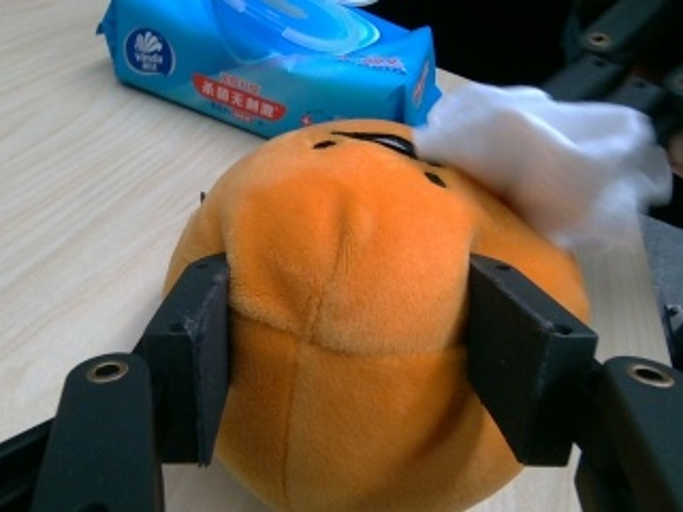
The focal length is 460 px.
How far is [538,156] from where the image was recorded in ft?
0.355

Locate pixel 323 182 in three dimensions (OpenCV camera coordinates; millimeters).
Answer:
(-4, -15, 93)

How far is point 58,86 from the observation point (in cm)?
27.7

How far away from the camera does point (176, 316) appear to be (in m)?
0.071

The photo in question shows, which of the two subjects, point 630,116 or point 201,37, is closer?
point 630,116

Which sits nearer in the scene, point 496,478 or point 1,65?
point 496,478

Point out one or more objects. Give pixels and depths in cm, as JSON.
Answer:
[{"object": "wipe", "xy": [545, 154], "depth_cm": 10.7}, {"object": "plush", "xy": [355, 297], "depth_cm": 8.4}]

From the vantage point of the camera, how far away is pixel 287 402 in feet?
0.280

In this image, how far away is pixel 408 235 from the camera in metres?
0.088

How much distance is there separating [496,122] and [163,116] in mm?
235

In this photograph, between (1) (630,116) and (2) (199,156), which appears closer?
(1) (630,116)

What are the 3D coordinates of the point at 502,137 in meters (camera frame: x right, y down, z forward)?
(0.037, -0.028, 0.111)

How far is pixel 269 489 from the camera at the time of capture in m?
0.090

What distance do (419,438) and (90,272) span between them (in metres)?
0.162

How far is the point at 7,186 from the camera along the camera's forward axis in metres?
0.210

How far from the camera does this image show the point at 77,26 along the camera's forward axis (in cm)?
33.7

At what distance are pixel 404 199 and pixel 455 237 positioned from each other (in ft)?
0.040

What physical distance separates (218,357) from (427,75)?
0.906 feet
